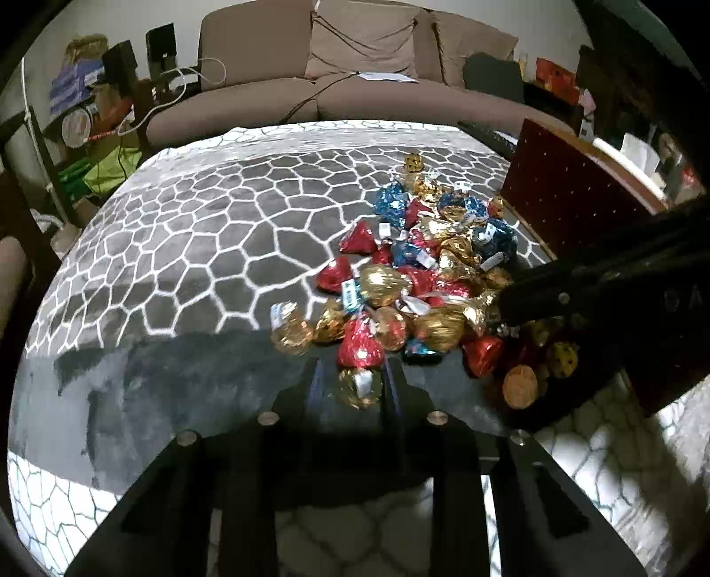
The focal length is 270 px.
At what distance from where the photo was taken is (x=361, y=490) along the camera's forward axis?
0.304 feet

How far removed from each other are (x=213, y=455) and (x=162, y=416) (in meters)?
0.065

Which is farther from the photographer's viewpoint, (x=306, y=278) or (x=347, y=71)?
(x=347, y=71)

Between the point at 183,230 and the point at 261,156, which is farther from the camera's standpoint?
the point at 261,156

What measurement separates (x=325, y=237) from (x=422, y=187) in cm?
8.7

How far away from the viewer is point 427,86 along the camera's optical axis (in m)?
0.746

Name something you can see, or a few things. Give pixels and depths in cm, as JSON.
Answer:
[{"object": "brown sofa", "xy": [355, 67], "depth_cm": 90.0}, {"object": "gold chocolate", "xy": [360, 389], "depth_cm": 11.4}, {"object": "dark red box", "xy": [573, 200], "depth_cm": 15.1}]

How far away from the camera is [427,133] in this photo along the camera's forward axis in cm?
36.3

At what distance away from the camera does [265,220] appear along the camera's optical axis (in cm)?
20.0

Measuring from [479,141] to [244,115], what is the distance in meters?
0.698

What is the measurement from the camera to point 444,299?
0.421 feet

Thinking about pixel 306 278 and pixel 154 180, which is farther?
pixel 154 180

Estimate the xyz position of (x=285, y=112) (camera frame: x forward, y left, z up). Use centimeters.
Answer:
(69.3, 21.4, 57.6)

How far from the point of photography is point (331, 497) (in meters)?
0.090

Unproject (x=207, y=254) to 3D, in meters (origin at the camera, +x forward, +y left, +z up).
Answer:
(0.176, 0.106, 0.032)

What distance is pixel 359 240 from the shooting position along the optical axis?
0.564ft

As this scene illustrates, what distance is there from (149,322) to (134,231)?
0.425 feet

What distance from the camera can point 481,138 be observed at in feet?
1.194
